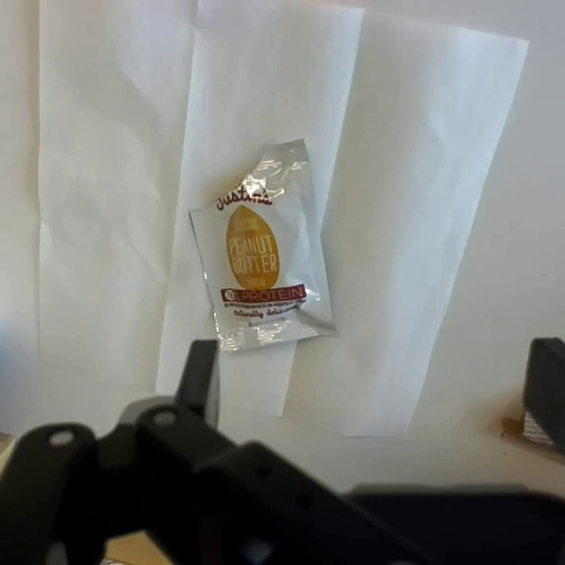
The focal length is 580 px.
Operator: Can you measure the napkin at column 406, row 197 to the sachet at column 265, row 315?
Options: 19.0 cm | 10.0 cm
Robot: 10.0 cm
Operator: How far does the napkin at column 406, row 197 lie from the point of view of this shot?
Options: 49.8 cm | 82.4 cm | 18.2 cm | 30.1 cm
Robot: 30.1 cm
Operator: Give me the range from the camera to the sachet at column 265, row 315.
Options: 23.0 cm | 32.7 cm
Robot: 32.7 cm
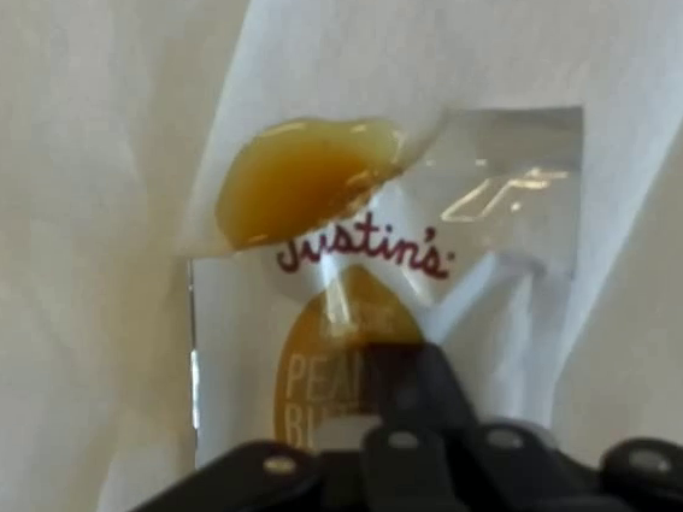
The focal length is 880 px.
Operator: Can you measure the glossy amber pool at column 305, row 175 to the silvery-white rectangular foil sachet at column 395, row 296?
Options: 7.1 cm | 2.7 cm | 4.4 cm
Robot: 2.7 cm
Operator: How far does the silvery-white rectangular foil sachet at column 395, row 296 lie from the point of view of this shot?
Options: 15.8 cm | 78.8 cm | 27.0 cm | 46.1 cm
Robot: 15.8 cm
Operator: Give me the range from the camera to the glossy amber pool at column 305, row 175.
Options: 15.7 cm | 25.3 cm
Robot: 15.7 cm
